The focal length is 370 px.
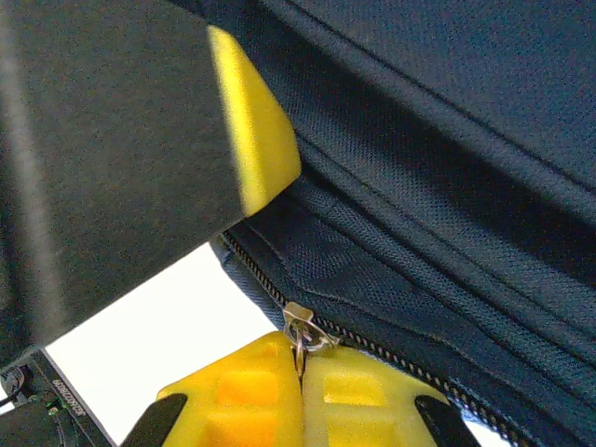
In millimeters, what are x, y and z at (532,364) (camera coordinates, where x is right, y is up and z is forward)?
(53, -31, 81)

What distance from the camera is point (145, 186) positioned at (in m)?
0.056

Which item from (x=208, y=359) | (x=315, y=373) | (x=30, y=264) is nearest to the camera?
(x=30, y=264)

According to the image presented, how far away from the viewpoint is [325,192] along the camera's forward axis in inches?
4.10

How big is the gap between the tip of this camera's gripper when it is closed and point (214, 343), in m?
0.139

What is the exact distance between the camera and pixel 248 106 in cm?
6.8

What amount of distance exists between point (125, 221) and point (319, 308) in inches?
2.09

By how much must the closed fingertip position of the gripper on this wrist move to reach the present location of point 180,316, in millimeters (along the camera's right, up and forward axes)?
(-75, -25, 138)

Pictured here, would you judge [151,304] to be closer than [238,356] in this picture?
No

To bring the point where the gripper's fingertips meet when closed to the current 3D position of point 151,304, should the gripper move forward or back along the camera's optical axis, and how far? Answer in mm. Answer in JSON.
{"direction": "forward", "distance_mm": 152}

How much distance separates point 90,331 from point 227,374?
0.268 meters

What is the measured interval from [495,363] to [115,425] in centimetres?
29.6

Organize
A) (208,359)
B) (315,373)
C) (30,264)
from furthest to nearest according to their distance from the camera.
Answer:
(208,359) → (315,373) → (30,264)

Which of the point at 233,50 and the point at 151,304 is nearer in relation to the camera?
the point at 233,50

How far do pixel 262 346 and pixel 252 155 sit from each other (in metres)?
0.043

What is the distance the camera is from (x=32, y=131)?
1.89 inches

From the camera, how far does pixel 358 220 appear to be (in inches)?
3.93

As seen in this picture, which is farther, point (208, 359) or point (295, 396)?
point (208, 359)

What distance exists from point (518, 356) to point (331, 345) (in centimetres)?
4.2

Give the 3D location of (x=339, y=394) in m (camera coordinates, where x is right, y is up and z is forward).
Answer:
(0.009, -0.034, 0.073)

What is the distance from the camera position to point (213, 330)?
0.715 feet

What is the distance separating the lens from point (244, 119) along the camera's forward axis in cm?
6.7

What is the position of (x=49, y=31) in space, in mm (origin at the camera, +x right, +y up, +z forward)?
(-34, 27, 50)

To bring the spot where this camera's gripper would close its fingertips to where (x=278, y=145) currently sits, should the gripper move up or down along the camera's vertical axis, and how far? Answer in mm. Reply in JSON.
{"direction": "up", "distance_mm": 50}

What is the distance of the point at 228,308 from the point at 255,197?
0.512ft

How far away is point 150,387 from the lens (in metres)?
0.253

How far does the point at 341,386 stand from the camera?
7.2cm
